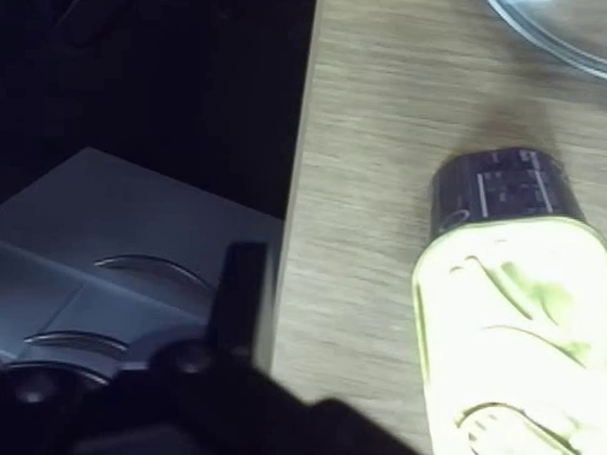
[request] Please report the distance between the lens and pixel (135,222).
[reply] 1.011 m
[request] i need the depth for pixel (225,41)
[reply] 1.107 m
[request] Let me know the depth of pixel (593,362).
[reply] 0.258 m
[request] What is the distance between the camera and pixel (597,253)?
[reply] 0.243 m
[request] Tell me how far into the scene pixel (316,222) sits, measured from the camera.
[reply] 0.339 m
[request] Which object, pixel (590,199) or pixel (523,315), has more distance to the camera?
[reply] pixel (590,199)
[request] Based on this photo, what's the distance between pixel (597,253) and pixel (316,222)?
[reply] 0.123 m
